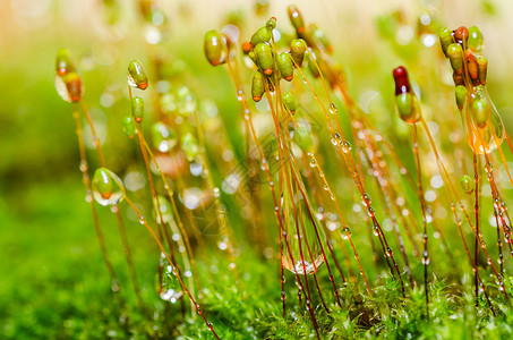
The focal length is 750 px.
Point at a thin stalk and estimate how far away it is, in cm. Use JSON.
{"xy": [117, 212], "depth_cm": 7.1}
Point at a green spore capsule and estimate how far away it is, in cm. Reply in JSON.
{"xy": [107, 187], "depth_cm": 5.9}
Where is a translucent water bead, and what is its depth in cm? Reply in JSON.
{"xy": [481, 122], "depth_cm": 5.5}
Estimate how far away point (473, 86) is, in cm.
5.5
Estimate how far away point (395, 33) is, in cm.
7.7
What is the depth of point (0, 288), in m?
0.082
